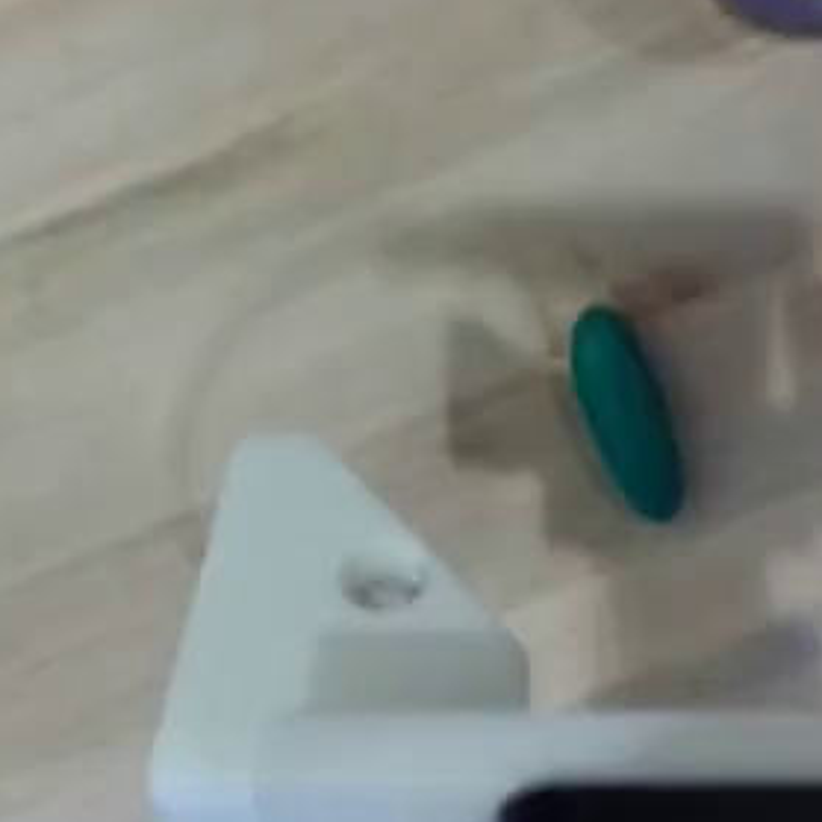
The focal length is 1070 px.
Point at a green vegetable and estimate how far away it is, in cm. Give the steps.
Location: (626, 411)
Endpoints: (588, 309), (666, 518)
Apparent size = sqrt((666 - 588)^2 + (518 - 309)^2) = 223 px
Real size: about 9.3 cm
Distance = focal length * real size / apparent size = 1070 * 9.3 / 223 = 44.6 cm
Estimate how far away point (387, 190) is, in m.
0.478
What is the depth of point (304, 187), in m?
0.480
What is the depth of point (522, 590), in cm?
45.9
